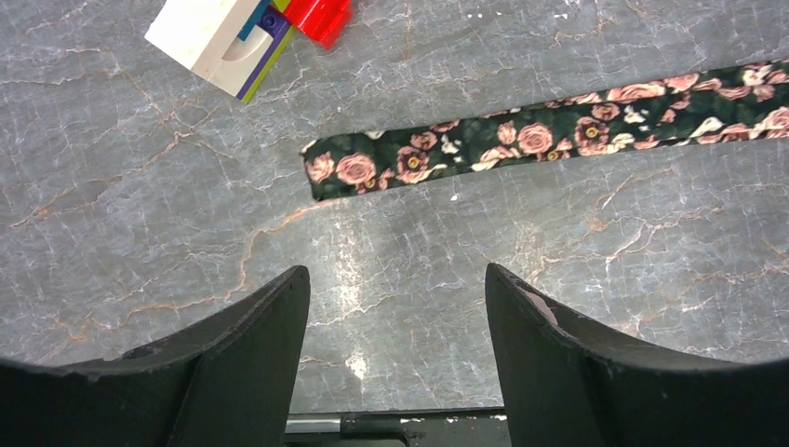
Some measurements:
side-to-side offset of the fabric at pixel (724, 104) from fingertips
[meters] Just about 0.230 m to the right.
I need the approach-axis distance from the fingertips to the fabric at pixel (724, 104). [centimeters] 16.0 cm more.
